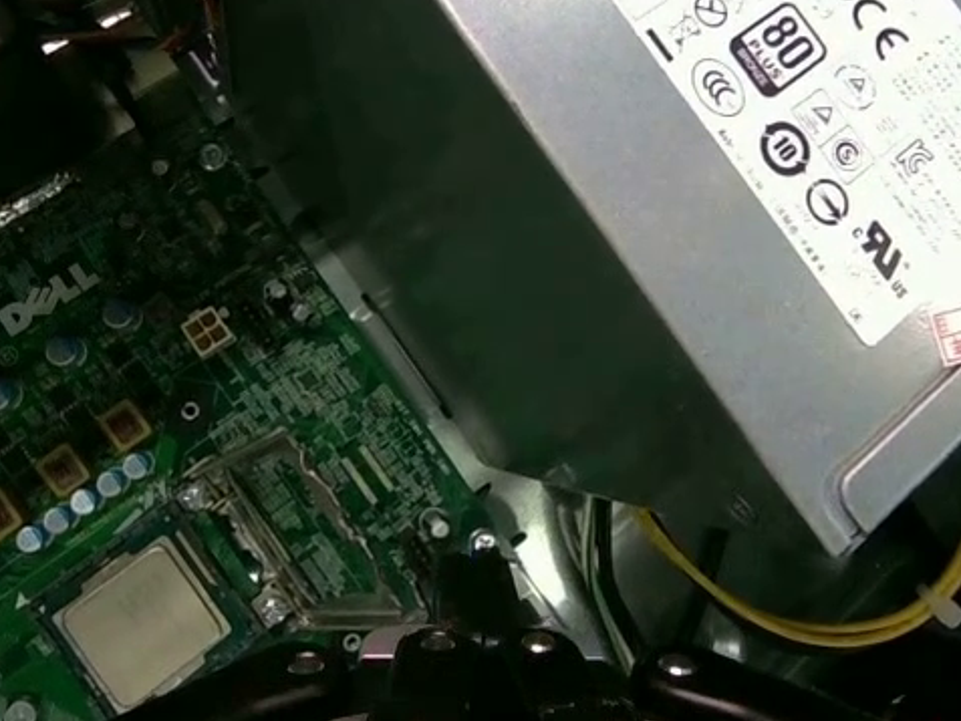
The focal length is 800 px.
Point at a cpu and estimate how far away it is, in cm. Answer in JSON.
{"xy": [144, 621], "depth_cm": 19.8}
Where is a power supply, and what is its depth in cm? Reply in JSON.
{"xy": [688, 83], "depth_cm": 9.6}
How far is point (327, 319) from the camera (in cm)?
22.5
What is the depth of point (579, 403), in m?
0.13
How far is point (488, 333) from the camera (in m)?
0.15
